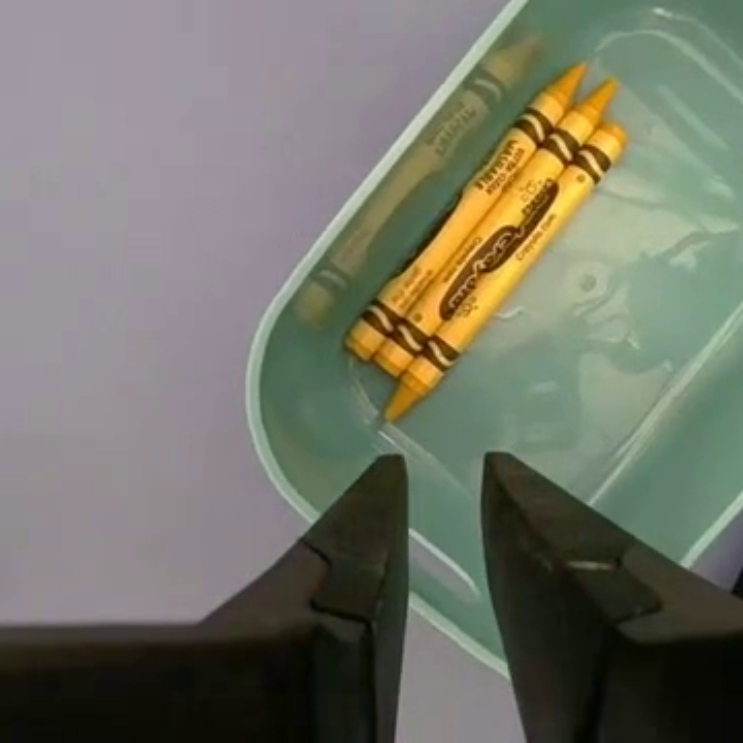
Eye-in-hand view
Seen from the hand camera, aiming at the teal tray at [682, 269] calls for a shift up.
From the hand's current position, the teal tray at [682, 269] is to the right.
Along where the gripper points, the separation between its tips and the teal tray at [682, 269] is 77 millimeters.
